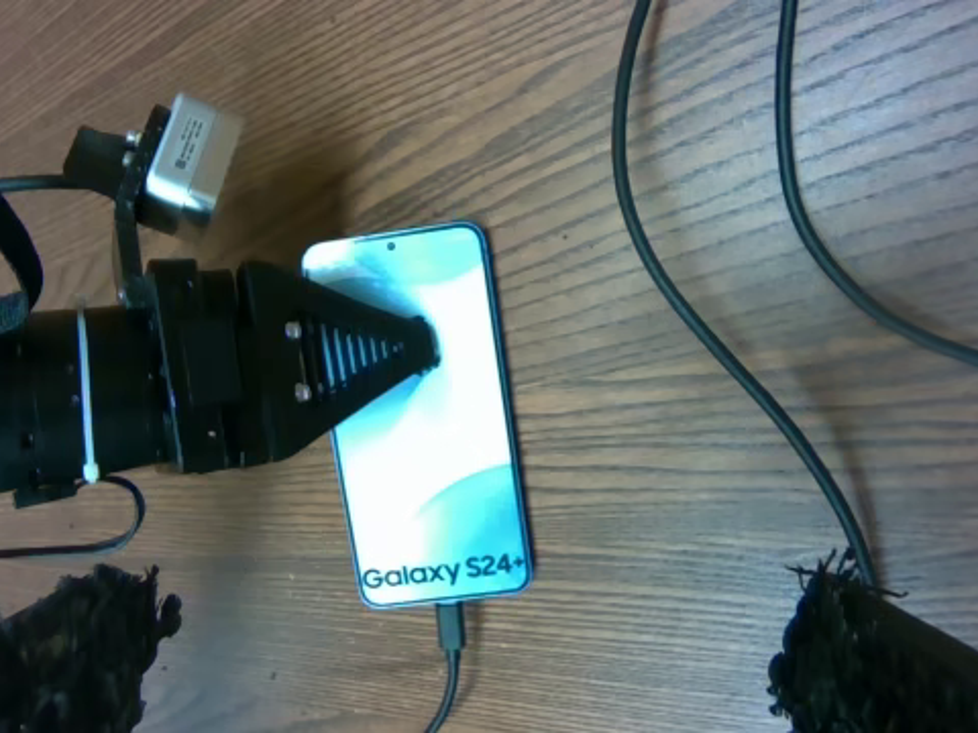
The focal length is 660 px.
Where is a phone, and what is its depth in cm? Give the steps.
Position in the image: (428, 467)
Edge pixels: (392, 234), (449, 600)
Span in pixels = √((449 − 392)² + (600 − 234)²) = 370 px
Physical span ≈ 15.8 cm
Depth = focal length × physical span ÷ span in pixels = 660 × 15.8 ÷ 370 = 28.2 cm
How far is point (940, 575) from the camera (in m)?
0.217
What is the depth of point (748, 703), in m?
0.256
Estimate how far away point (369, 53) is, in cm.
28.4
